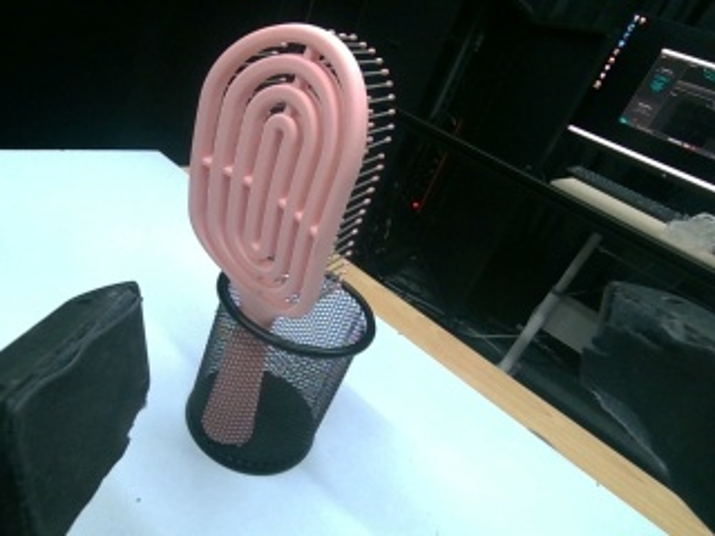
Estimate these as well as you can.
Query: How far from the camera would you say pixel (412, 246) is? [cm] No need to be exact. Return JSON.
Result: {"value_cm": 218}
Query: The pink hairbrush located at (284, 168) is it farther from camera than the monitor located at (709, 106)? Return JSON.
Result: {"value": false}
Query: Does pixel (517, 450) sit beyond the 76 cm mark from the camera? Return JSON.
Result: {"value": false}
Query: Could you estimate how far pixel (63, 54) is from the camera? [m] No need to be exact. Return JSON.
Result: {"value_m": 1.05}
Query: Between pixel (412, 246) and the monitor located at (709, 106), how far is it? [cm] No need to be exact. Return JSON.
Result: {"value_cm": 114}
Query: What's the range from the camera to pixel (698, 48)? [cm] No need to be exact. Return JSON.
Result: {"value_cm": 131}
